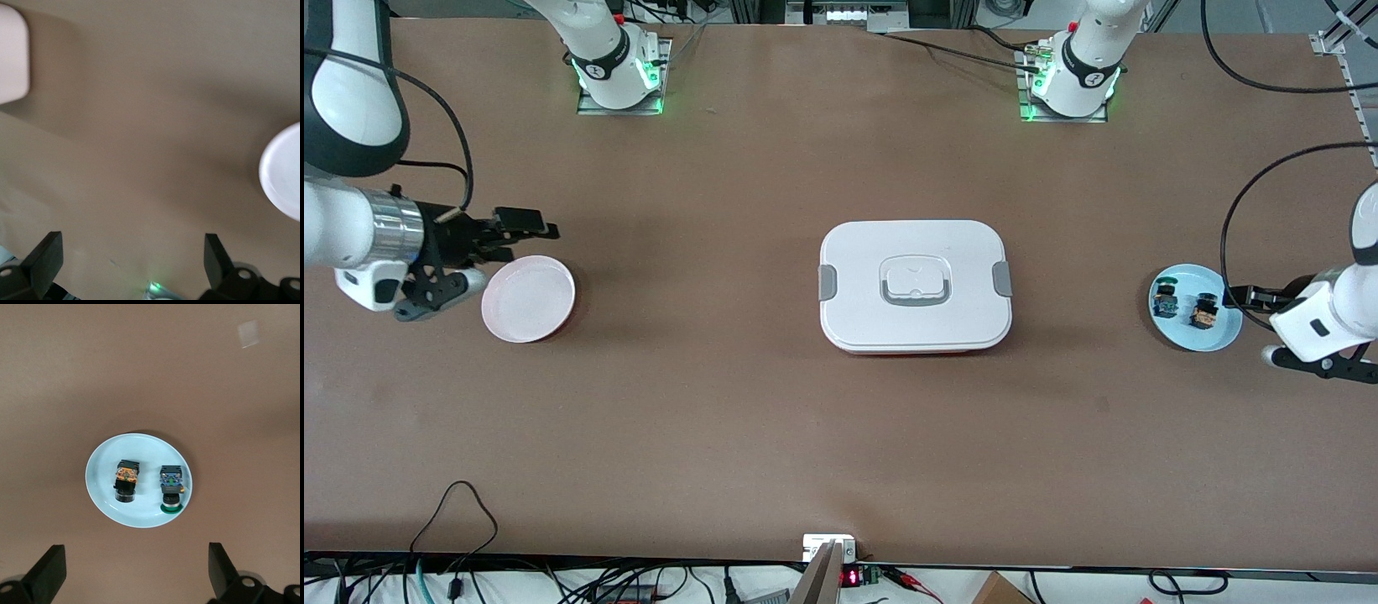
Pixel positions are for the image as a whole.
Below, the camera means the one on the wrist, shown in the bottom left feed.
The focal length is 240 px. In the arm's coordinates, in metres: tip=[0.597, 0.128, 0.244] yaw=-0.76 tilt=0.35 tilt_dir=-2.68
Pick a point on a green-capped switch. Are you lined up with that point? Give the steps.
Green-capped switch: at (172, 486)
Spot straight below the gripper: (166, 432)
Gap right in the image ≈ 0.012 m
Gap up in the image ≈ -0.081 m
Image right, in the arm's axes = (cos(yaw), sin(yaw)) = (cos(-0.76), sin(-0.76)) = (0.725, -0.689)
Image up, in the arm's axes = (-sin(yaw), cos(yaw)) = (0.689, 0.725)
Move = gap right × image right + gap up × image up = 0.012 × (0.725, -0.689) + (-0.081) × (0.689, 0.725) = (-0.047, -0.067) m
Target = tip + move = (0.597, 0.128) + (-0.047, -0.067) = (0.550, 0.061) m
Distance to move = √((-0.047)² + (-0.067)²) = 0.082 m
Lined up (within 0.02 m)? 0.082 ≥ 0.02, so no
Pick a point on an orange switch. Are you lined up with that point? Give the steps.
Orange switch: at (127, 480)
Spot straight below the gripper: (166, 432)
Gap right in the image ≈ -0.061 m
Gap up in the image ≈ -0.071 m
Image right, in the arm's axes = (cos(yaw), sin(yaw)) = (cos(-0.76), sin(-0.76)) = (0.725, -0.689)
Image up, in the arm's axes = (-sin(yaw), cos(yaw)) = (0.689, 0.725)
Move = gap right × image right + gap up × image up = -0.061 × (0.725, -0.689) + (-0.071) × (0.689, 0.725) = (-0.093, -0.009) m
Target = tip + move = (0.597, 0.128) + (-0.093, -0.009) = (0.504, 0.119) m
Distance to move = √((-0.093)² + (-0.009)²) = 0.093 m
Lined up (within 0.02 m)? 0.093 ≥ 0.02, so no
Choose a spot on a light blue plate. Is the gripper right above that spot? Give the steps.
Light blue plate: at (102, 491)
Spot straight below the gripper: (166, 432)
Gap right in the image ≈ -0.115 m
Gap up in the image ≈ -0.114 m
Image right, in the arm's axes = (cos(yaw), sin(yaw)) = (cos(-0.76), sin(-0.76)) = (0.725, -0.689)
Image up, in the arm's axes = (-sin(yaw), cos(yaw)) = (0.689, 0.725)
Move = gap right × image right + gap up × image up = -0.115 × (0.725, -0.689) + (-0.114) × (0.689, 0.725) = (-0.162, -0.003) m
Target = tip + move = (0.597, 0.128) + (-0.162, -0.003) = (0.435, 0.125) m
Distance to move = √((-0.162)² + (-0.003)²) = 0.162 m
Lined up (within 0.02 m)? 0.162 ≥ 0.02, so no
